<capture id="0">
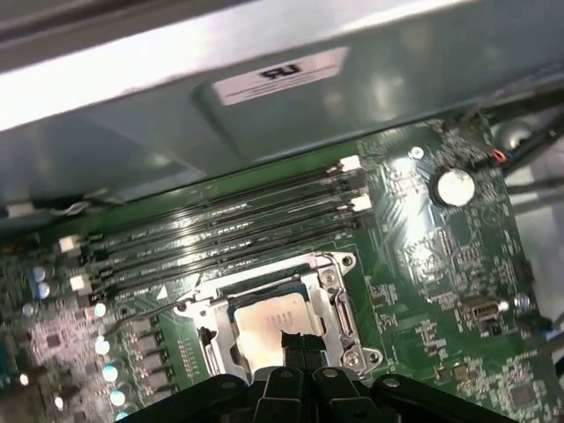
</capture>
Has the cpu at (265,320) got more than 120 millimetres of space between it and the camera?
Yes

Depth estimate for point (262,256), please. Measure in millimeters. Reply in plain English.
It's about 191 millimetres away.

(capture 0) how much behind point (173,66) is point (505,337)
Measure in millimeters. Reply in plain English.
128 millimetres behind.

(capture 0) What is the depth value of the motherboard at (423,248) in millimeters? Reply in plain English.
The camera is 193 millimetres from the motherboard at (423,248).

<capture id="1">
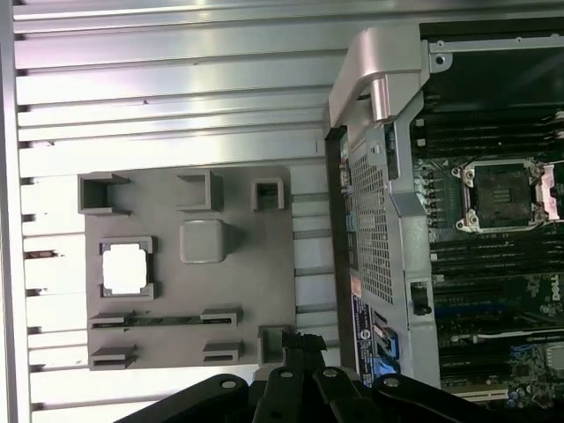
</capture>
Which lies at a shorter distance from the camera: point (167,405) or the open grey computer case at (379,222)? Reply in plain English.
The closer one is point (167,405).

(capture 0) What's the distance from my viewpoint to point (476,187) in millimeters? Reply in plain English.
Looks like 192 millimetres.

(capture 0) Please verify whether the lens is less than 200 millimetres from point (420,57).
Yes

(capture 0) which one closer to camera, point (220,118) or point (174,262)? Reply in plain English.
point (220,118)

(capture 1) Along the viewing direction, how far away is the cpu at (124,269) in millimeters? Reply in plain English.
Somewhere near 350 millimetres.

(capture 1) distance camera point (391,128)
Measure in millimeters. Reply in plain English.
I'd say 228 millimetres.

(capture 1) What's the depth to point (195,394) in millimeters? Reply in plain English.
About 104 millimetres from the camera.

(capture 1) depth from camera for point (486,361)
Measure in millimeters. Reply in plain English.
Roughly 354 millimetres from the viewpoint.

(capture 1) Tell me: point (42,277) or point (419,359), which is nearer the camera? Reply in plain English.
The nearer one is point (419,359).

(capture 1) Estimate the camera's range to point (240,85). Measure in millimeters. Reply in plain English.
Close to 381 millimetres.

